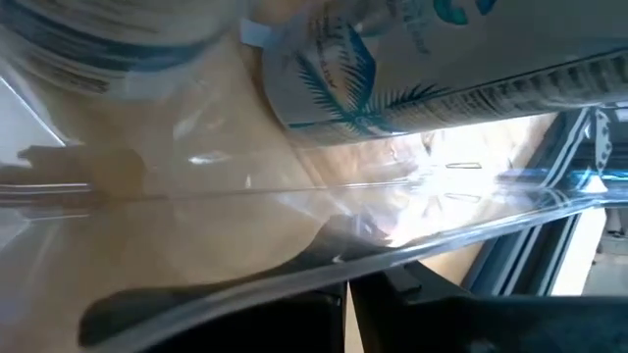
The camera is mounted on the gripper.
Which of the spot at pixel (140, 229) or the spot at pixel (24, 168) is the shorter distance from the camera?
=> The spot at pixel (24, 168).
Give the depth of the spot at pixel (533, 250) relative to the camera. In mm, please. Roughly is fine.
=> 250 millimetres.
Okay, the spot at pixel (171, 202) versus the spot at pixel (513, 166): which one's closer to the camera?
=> The spot at pixel (171, 202).
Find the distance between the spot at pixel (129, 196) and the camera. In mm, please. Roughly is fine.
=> 103 millimetres.
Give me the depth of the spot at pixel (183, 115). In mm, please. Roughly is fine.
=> 111 millimetres.
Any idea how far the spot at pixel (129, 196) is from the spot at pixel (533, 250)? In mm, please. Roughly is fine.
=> 279 millimetres.
